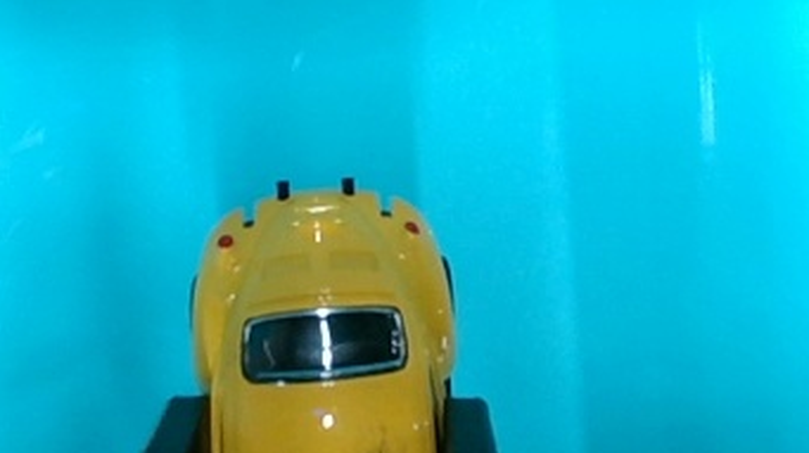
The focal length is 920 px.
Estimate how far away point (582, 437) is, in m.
0.240
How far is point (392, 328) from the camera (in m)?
0.146
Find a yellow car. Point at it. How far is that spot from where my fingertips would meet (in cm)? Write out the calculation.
Where the fingertips would meet: at (324, 447), depth ≈ 16.4 cm
Yellow car: at (323, 302), depth ≈ 14.7 cm
Ahead = object depth - fingertip depth = 14.7 - 16.4 = -1.7 cm
Right of the fingertips ≈ 0.1 cm
Down from the fingertips ≈ -3.0 cm
Total distance = sqrt(ahead^2 + right^2 + down^2) = sqrt((-1.7)^2 + 0.1^2 + (-3.0)^2) = 3.4 cm
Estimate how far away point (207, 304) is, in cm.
16.2
